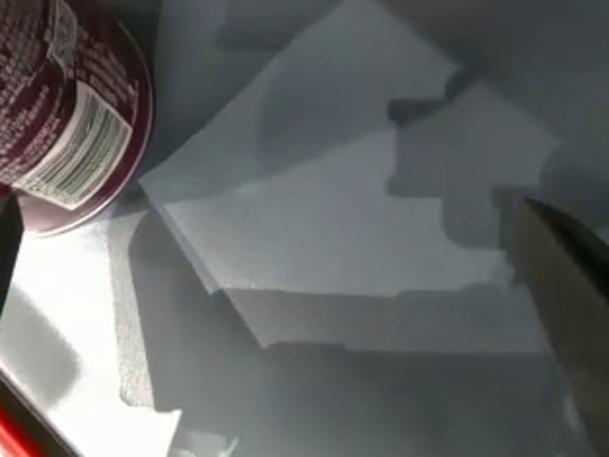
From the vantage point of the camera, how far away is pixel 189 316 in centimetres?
16.3

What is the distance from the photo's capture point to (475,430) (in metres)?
0.16

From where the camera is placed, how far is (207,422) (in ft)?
0.52

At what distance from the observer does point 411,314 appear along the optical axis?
0.16 meters

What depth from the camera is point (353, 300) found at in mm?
164

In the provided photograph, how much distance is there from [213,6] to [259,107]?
3.3 cm

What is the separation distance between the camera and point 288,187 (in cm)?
17.0

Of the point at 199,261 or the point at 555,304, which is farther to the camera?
the point at 199,261

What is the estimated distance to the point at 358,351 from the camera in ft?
0.53

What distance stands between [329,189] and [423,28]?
5.2 centimetres

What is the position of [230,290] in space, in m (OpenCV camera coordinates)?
(-0.020, 0.016, 0.166)

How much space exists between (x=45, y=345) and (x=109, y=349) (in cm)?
1.7

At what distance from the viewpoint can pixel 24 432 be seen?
150 mm

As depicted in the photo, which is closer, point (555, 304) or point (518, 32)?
point (555, 304)

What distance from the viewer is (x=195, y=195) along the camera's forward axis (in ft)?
0.56

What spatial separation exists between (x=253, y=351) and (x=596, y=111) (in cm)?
10.7

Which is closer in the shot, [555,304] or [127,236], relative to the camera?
[555,304]

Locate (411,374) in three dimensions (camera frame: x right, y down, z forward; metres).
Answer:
(0.025, 0.036, 0.160)

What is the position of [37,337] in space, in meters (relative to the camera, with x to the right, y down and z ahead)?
(-0.070, 0.029, 0.159)

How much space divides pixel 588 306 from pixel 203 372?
0.09 m
